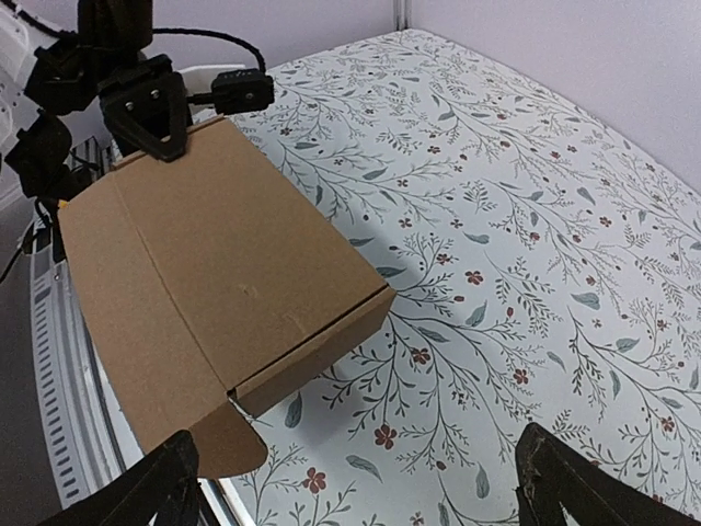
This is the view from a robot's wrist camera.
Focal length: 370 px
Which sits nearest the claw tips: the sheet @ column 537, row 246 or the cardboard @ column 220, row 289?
the cardboard
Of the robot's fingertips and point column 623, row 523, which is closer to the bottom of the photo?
point column 623, row 523
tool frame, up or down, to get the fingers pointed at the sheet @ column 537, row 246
down
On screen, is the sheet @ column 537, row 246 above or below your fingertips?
above
